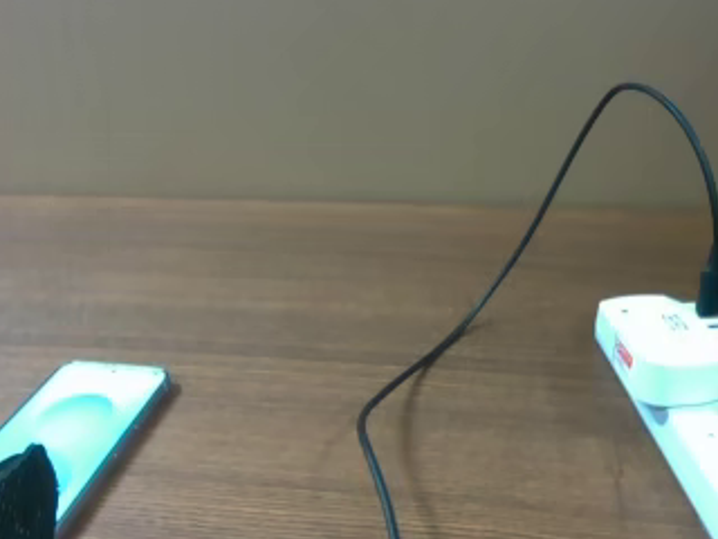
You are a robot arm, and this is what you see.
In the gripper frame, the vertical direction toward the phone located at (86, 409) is down.
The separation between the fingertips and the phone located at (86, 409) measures 34.2 centimetres.
